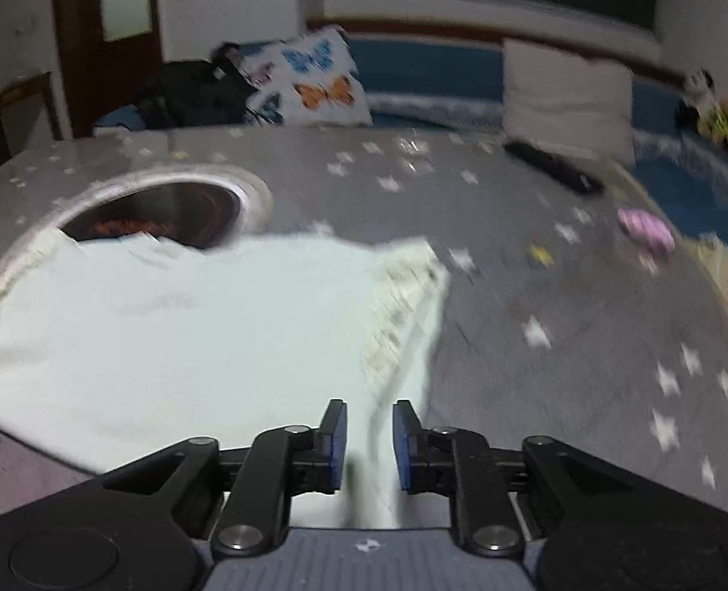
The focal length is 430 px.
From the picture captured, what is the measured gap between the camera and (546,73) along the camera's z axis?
152.4 centimetres

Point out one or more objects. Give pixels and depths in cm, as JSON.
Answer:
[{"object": "black remote", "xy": [551, 165], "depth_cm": 46.9}]

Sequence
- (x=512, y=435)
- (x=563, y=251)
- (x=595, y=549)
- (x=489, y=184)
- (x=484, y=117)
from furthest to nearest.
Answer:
(x=484, y=117), (x=489, y=184), (x=563, y=251), (x=512, y=435), (x=595, y=549)

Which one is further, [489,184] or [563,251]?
[489,184]

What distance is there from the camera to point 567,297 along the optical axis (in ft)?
0.958

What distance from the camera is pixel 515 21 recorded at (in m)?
2.053

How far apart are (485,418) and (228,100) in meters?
1.643

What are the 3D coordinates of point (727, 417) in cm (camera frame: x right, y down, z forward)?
(23.2, 7.7, 19.4)

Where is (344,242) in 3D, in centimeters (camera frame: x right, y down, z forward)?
(-1.6, -4.3, 34.7)

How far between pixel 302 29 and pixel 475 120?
3.316 feet

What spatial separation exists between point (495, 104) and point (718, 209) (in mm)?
1057

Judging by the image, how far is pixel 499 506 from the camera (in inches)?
2.43

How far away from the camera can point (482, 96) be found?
1736 millimetres

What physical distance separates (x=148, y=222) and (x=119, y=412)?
254 mm

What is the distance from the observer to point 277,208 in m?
0.408

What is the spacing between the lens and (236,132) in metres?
0.618

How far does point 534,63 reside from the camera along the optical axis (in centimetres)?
153.1

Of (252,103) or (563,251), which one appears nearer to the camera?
(563,251)
